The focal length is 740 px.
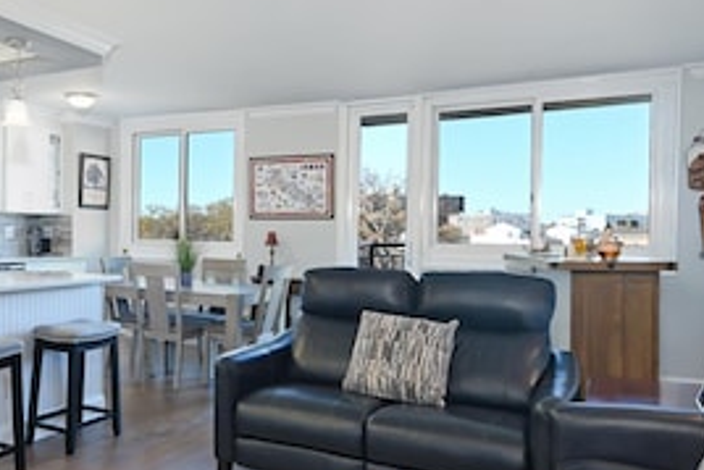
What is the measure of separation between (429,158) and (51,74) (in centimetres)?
329

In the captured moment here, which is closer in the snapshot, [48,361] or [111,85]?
[48,361]

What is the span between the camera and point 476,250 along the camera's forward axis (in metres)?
6.60

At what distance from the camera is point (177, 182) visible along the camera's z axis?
759 centimetres

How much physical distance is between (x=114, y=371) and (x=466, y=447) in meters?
1.98

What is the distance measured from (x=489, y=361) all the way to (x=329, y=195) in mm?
3651

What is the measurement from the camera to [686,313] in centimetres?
601

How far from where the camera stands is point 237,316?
5.31 m

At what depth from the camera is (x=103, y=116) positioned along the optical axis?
7462 millimetres

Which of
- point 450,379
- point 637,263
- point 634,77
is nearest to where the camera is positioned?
point 450,379

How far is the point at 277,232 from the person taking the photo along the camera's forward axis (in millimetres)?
7190

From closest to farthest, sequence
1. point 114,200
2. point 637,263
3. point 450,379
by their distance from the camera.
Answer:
1. point 450,379
2. point 637,263
3. point 114,200

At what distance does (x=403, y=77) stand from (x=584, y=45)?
1.30 m

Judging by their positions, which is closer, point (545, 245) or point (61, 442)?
point (61, 442)

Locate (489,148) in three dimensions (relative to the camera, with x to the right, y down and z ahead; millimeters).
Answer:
(1061, -728, 6609)

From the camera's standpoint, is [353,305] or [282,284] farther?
[282,284]

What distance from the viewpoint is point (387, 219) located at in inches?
273

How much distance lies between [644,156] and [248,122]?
131 inches

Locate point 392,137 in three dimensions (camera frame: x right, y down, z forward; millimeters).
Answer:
(300, -880, 6924)

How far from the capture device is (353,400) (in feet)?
11.2

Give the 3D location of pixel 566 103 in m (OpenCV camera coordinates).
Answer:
(1.58, -1.04, 6.37)

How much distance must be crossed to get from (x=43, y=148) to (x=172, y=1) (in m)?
3.61

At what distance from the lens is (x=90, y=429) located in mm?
4162
